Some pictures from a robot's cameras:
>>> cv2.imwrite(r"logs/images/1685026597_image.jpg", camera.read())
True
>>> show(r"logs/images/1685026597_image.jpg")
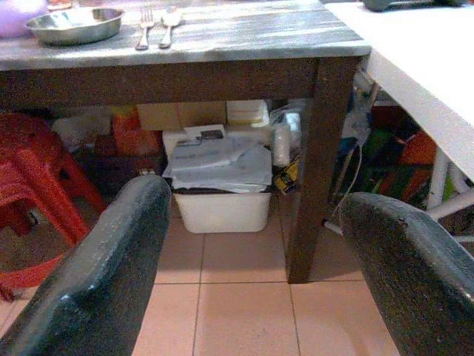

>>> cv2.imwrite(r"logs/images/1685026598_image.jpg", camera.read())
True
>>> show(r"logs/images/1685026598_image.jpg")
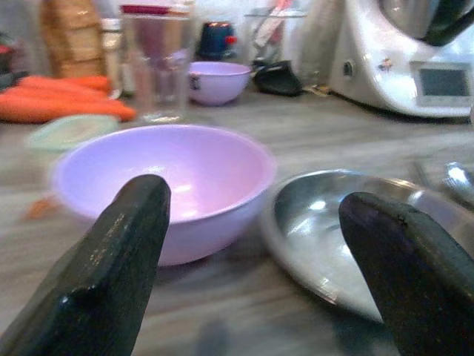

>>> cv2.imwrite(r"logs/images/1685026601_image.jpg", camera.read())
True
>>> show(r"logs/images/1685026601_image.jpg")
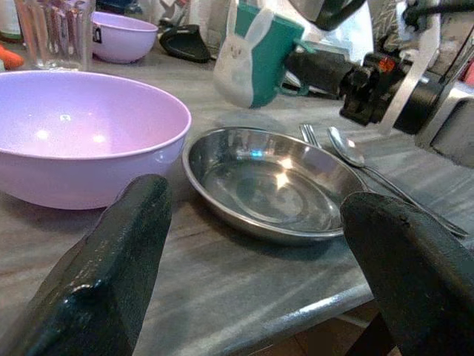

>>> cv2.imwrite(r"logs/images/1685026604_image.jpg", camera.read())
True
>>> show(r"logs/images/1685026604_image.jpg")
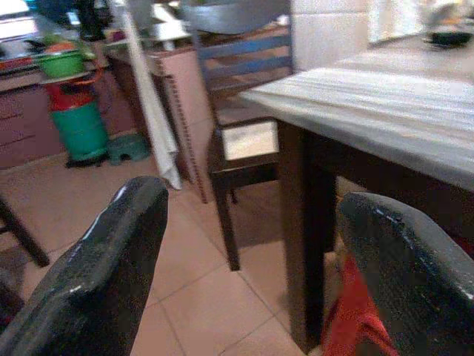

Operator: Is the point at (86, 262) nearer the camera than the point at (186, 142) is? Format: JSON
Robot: {"estimate": true}
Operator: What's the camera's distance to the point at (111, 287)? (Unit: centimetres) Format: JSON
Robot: {"estimate_cm": 6.1}
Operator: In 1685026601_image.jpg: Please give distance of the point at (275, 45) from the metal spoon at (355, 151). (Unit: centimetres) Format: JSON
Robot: {"estimate_cm": 16.9}
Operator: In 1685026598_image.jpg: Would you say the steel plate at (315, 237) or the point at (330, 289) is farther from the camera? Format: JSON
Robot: {"estimate": "steel plate at (315, 237)"}
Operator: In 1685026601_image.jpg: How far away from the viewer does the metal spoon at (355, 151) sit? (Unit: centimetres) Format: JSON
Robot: {"estimate_cm": 37.2}
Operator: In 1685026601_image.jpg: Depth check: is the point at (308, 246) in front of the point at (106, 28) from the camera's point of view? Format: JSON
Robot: {"estimate": true}
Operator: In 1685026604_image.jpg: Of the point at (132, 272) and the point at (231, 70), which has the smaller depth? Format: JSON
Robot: {"estimate": "point at (132, 272)"}
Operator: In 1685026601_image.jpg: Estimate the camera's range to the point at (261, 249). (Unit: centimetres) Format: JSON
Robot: {"estimate_cm": 21.2}
